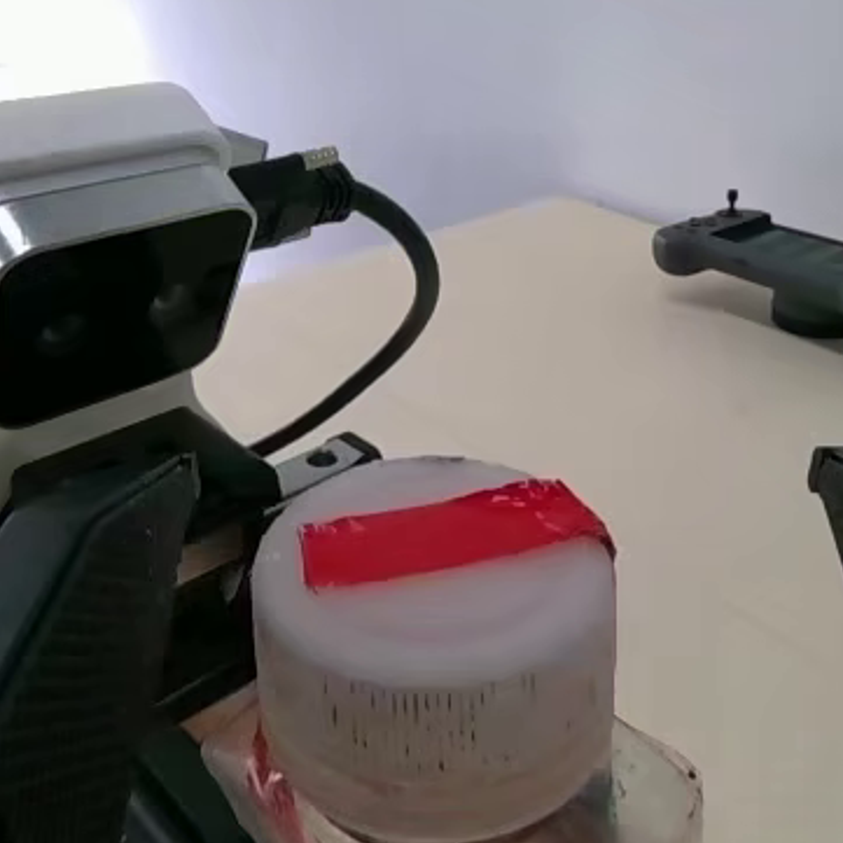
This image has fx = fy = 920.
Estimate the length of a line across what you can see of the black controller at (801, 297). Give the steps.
Actual span ≈ 6.7 cm
Endpoints: (793, 333), (817, 235)
Span in pixels = √((817 - 793)² + (333 - 235)²) = 101 px
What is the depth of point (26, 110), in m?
0.127
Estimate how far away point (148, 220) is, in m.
0.125
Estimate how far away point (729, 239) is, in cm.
63.2
